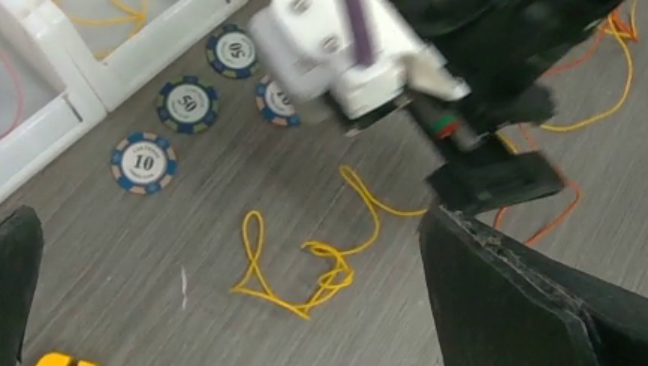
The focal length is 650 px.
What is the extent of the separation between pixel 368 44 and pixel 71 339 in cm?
26.3

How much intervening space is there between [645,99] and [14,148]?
0.44 meters

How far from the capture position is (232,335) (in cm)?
38.8

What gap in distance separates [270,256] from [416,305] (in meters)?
0.10

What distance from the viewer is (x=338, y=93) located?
21.5 cm

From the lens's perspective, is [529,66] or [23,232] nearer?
[23,232]

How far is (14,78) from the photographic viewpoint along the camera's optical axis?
39.3 centimetres

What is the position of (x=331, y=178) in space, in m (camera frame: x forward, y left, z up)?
(0.427, -0.004, 0.003)

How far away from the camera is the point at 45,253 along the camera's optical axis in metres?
0.38

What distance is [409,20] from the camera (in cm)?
26.7

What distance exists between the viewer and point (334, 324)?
40.3cm

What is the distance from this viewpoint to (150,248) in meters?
0.39

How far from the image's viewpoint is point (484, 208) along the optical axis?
0.26m

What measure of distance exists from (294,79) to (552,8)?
0.10m

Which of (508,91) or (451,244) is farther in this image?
(508,91)

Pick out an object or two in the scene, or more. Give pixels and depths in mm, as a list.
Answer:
- white three-compartment tray (0, 168): 341 mm

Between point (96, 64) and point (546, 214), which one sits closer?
point (96, 64)

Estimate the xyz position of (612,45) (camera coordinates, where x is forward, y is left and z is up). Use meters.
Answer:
(0.503, -0.215, 0.104)
